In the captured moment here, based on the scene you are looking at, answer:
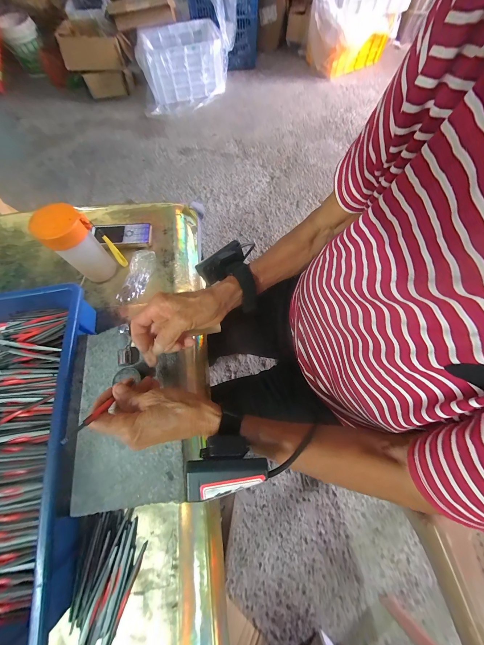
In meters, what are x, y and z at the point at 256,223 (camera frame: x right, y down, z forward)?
(0.077, -0.530, 1.219)

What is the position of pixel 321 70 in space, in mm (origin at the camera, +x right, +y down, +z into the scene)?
(580, -1837, 1656)

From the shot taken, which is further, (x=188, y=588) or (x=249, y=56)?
(x=249, y=56)

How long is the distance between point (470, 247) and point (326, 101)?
215.9 centimetres

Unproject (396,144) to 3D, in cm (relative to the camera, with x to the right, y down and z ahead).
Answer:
(12.8, -14.7, 18.7)

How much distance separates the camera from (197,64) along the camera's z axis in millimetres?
1535

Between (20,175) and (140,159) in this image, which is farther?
(140,159)

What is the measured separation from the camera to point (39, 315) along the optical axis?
0.377 m

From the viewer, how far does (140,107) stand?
1.632 metres

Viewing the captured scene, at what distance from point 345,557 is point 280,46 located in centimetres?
314.2

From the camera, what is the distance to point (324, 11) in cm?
141.4

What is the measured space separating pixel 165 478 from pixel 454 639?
1026mm

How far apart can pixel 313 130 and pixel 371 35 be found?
33.26 inches

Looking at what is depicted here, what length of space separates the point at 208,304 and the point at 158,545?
1.043ft

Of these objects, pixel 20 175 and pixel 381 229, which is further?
pixel 20 175

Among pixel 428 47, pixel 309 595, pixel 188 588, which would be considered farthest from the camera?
pixel 309 595

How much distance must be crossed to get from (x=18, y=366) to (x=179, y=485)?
0.955 ft

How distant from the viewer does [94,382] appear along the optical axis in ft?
1.057

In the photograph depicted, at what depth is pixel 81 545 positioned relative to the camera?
28.6 centimetres

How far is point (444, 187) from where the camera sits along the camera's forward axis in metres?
0.147

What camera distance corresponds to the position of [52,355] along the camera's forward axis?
35.0 centimetres

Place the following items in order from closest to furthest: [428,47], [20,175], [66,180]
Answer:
1. [428,47]
2. [20,175]
3. [66,180]

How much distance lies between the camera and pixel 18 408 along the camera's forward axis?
1.033 feet
